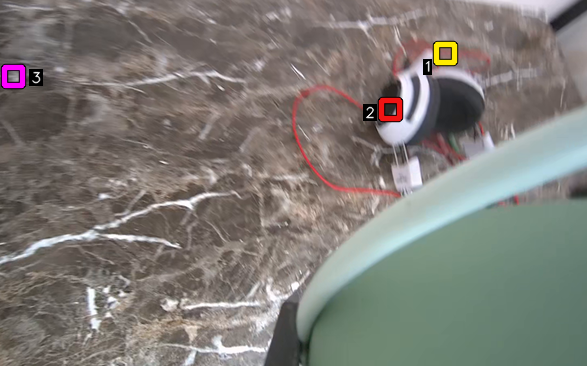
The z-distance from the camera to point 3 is 32.7 centimetres.
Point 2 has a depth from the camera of 35.3 centimetres.
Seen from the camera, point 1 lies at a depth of 48.8 centimetres.
